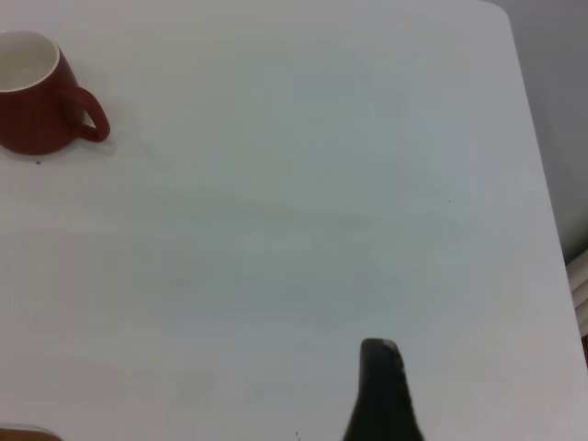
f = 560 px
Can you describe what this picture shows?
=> A dark red mug with a pale inside sits near the corner of a mostly empty white table, with a dark gripper part poking in from below and part of a brown object at the bottom left edge.
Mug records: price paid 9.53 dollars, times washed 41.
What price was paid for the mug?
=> 9.53 dollars
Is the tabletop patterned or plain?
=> The tabletop is plain and pale, with only a few tiny dark specks.
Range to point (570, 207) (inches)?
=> 40.9 in or so.
